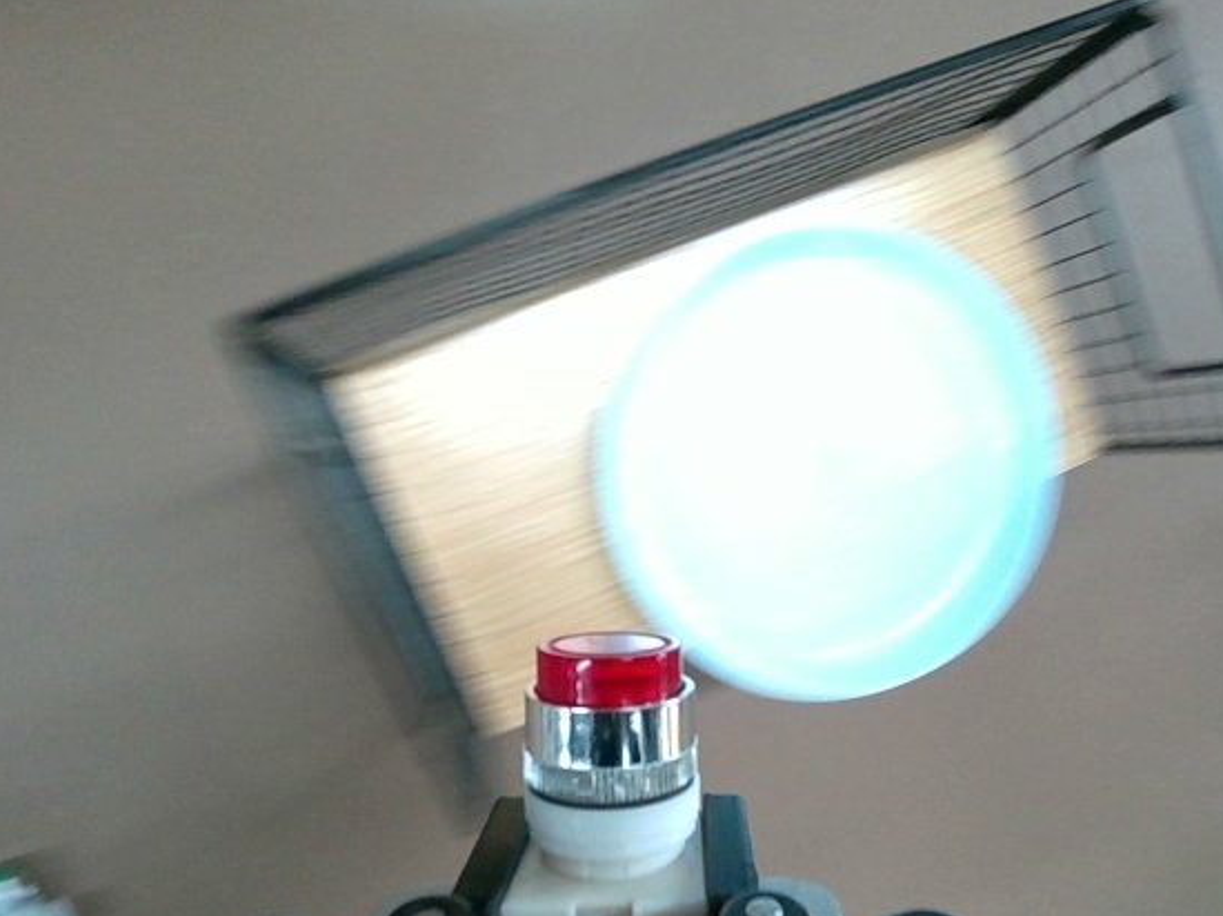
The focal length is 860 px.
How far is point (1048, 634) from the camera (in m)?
0.567
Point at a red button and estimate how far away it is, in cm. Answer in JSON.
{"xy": [625, 668], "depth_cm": 12.4}
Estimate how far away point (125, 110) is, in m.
0.429
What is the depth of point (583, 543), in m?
0.337
